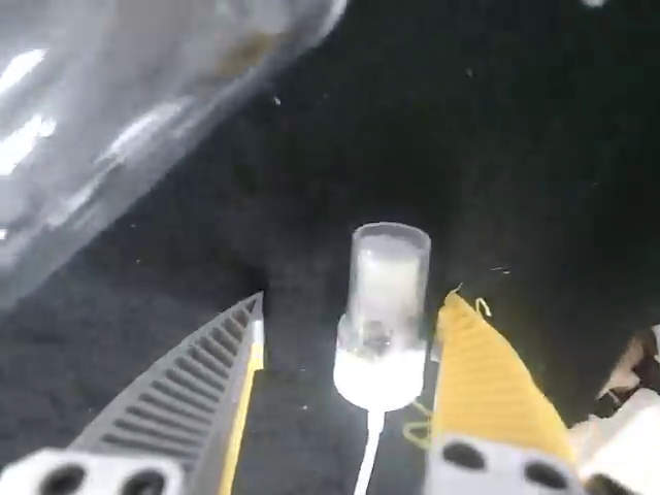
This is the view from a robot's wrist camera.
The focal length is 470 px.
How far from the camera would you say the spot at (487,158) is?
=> about 0.112 meters
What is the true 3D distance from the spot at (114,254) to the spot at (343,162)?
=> about 0.060 meters
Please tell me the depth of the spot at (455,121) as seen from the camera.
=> about 0.107 meters
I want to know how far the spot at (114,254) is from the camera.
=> about 0.114 meters
